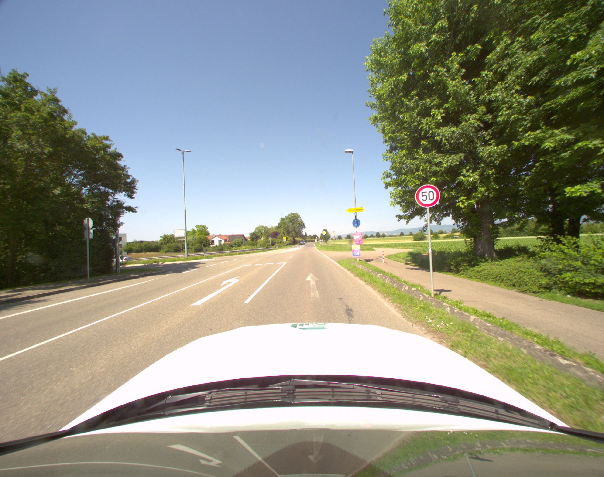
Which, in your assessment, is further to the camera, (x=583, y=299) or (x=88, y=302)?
(x=88, y=302)

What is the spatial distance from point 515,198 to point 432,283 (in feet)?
18.7

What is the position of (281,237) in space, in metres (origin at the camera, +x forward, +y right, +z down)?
(77.26, -8.57, 0.20)

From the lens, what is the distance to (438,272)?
11.6 meters

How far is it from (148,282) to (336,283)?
904cm

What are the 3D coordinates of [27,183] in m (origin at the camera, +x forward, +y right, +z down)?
(11.64, -14.36, -2.75)

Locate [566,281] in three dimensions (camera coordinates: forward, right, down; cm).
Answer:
(650, 749, 127)

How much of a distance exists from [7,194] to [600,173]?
23595mm

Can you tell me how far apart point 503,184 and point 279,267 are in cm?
1120

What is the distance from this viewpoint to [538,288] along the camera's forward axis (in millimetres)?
7224

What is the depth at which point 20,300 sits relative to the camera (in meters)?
8.43

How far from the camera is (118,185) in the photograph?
16.0 meters

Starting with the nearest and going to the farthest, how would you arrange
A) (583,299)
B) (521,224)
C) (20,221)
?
(583,299) < (20,221) < (521,224)

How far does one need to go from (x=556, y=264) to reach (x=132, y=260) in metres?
34.8

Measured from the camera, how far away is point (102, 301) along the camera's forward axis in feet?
23.0

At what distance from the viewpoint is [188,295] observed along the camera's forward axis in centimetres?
696

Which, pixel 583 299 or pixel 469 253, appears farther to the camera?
pixel 469 253

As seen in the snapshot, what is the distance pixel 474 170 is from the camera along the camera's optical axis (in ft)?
30.6

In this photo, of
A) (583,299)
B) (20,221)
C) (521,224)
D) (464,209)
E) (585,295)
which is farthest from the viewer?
(521,224)

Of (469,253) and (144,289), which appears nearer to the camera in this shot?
(144,289)

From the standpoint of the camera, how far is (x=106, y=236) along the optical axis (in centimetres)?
1635

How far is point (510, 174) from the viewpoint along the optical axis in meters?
10.5

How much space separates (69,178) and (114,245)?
17.4 feet
